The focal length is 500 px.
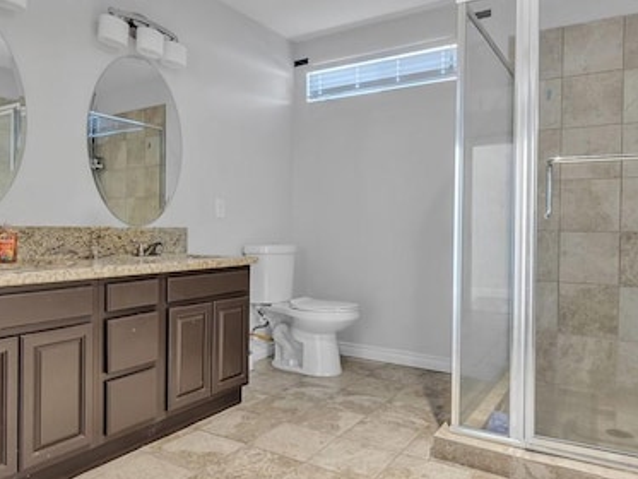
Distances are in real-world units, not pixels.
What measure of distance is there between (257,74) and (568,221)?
2.28 m

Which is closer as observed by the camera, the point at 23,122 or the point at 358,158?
the point at 23,122

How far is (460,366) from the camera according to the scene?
2.33 m

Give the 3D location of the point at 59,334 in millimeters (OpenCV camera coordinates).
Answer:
(-957, 347, 1810)

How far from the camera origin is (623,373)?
2.81m

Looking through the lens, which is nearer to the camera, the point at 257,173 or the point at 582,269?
the point at 582,269

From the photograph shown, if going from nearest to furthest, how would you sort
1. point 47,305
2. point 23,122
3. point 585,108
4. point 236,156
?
point 47,305, point 23,122, point 585,108, point 236,156

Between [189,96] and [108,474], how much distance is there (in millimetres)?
2102

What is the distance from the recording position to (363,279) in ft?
12.3

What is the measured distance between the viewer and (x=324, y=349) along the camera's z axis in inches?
132

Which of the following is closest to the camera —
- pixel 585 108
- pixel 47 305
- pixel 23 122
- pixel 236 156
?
pixel 47 305

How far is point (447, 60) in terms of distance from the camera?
11.2 feet

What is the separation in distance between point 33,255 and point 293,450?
145cm

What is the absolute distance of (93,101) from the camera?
2484mm

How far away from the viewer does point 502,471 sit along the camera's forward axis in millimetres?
2059

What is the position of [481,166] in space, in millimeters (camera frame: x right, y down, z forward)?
(734, -333, 2307)

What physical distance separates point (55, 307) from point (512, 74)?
210 cm

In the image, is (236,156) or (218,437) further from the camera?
(236,156)

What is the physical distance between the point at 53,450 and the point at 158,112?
183cm

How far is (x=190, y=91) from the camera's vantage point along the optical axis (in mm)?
3049

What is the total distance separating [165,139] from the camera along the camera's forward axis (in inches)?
114

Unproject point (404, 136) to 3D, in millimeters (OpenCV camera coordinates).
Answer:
(601, -740, 3582)

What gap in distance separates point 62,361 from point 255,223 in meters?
1.95
